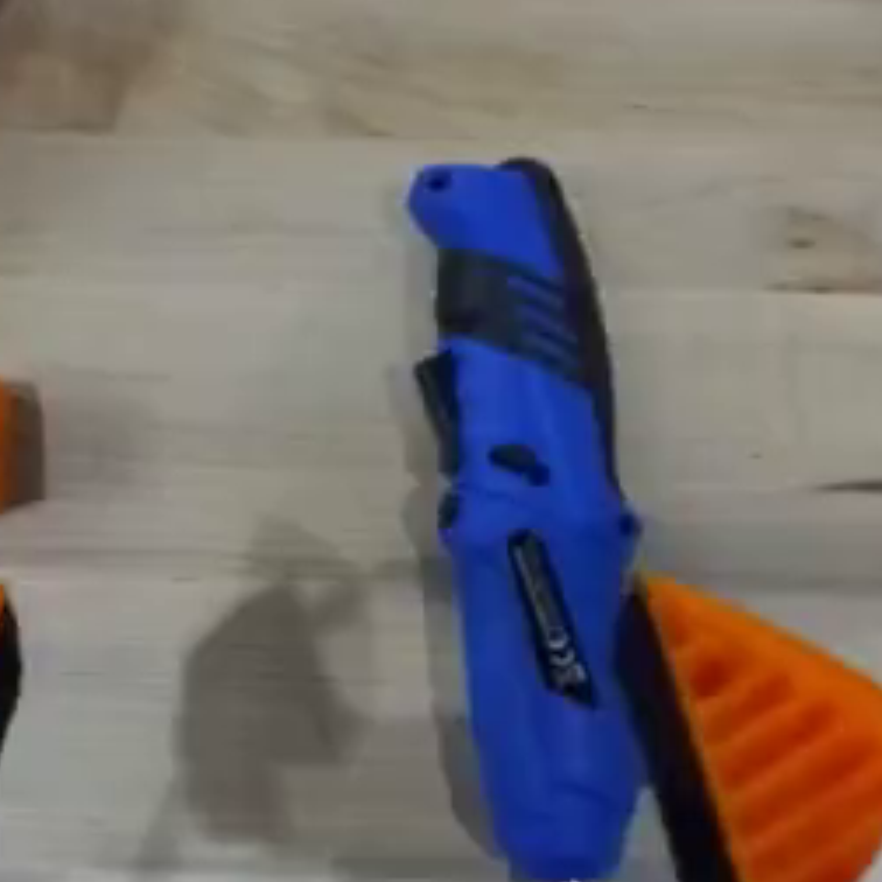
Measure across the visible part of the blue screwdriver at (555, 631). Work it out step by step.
Actual size: about 19.9 cm
Endpoints: (484, 169), (594, 881)
Size in the image = sqrt((594 - 484)^2 + (881 - 169)^2) = 720 px
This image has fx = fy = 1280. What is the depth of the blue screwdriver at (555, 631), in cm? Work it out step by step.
Distance = focal length * actual size / size in the image = 1280 * 19.9 / 720 = 35.4 cm
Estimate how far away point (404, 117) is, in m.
0.40
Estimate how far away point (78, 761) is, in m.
0.39
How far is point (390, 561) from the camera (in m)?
0.39
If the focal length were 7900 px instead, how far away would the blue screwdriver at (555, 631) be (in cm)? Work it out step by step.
Distance = focal length * actual size / size in the image = 7900 * 19.9 / 720 = 218.3 cm
